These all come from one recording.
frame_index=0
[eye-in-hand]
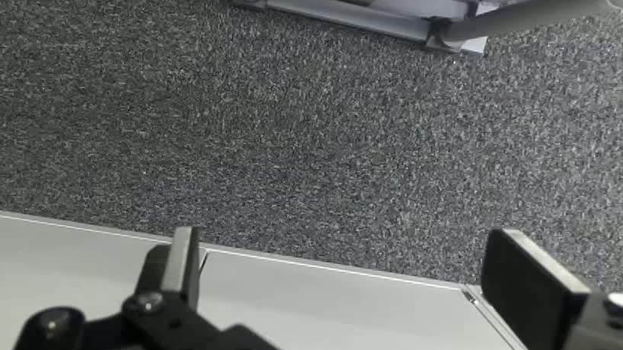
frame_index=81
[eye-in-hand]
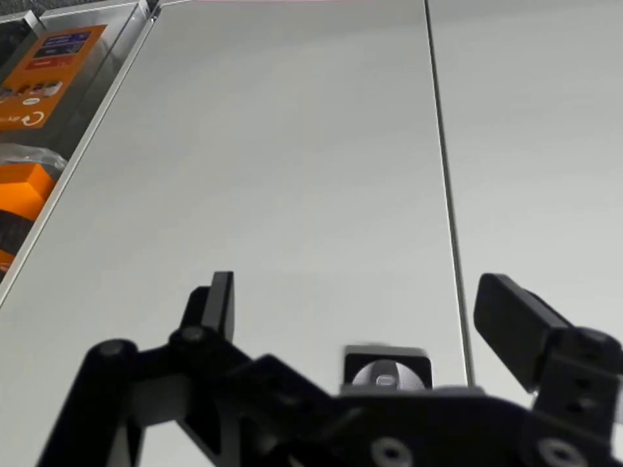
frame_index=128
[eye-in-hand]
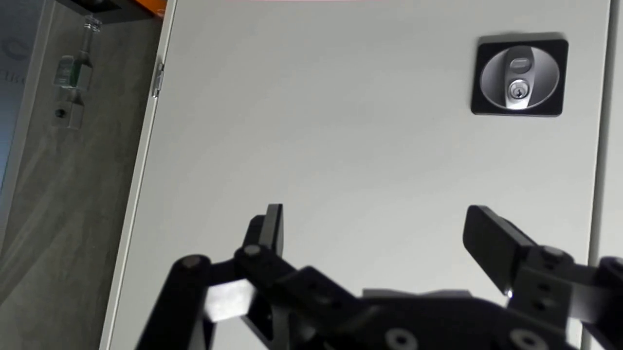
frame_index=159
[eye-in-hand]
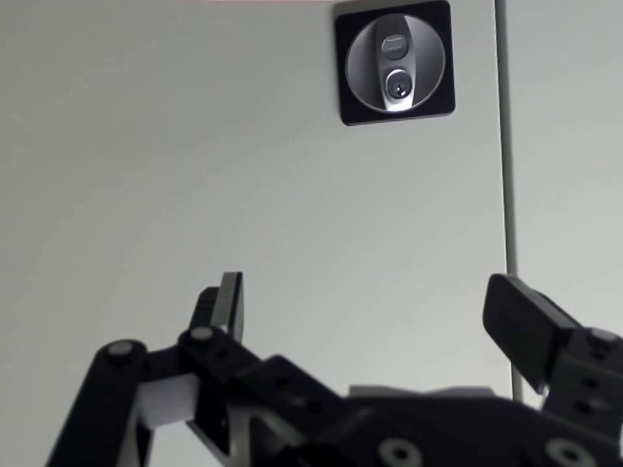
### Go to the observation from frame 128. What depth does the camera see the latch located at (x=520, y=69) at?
0.36 m

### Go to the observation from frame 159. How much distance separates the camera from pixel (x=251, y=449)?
0.09 m

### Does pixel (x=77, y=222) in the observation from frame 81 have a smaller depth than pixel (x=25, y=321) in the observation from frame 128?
yes

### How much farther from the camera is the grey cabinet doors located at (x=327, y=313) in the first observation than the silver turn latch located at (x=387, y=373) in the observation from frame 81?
0.56 m

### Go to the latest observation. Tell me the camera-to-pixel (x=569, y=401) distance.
0.09 m

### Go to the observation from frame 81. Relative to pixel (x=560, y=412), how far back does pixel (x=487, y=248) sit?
0.44 m

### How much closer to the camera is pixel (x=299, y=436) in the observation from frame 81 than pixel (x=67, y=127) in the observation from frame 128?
1.09 m

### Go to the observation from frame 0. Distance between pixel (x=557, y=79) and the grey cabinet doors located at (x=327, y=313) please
0.76 m

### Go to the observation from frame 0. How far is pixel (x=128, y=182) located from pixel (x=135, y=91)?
0.23 m

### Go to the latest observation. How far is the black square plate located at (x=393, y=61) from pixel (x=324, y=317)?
0.21 m

